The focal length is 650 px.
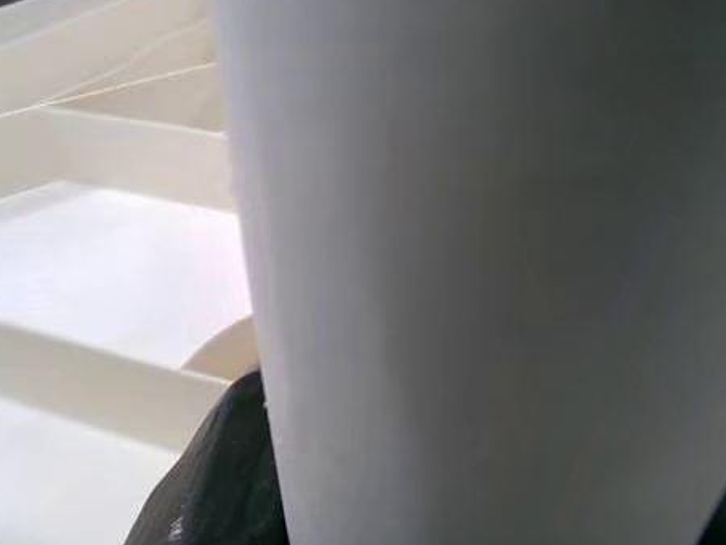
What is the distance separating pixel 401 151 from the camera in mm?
49

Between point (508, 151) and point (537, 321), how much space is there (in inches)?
0.57

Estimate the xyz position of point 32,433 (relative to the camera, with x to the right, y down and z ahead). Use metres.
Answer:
(-0.082, 0.040, 0.163)

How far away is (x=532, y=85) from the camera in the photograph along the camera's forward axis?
0.144 feet

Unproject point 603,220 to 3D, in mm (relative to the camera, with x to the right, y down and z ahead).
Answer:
(18, -4, 47)

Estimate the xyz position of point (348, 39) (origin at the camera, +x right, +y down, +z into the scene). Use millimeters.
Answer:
(-1, -16, 47)

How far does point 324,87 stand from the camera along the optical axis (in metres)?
0.049

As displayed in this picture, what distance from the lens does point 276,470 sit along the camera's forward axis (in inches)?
2.43

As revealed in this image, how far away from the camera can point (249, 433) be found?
6.4cm

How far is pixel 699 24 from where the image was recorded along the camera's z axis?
0.040 meters

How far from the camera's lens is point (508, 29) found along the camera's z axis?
4.3 cm

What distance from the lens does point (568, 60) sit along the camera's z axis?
0.042 meters

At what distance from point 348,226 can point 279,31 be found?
1.6cm

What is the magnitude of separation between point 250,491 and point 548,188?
0.038 meters

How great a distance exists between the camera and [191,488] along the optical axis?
0.061 meters
